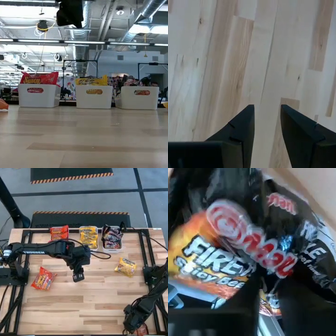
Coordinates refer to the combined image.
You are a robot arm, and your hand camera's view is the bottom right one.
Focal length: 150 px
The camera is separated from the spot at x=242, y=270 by eight centimetres.
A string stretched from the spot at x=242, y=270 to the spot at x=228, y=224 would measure three centimetres.
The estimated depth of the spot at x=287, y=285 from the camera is eight centimetres.
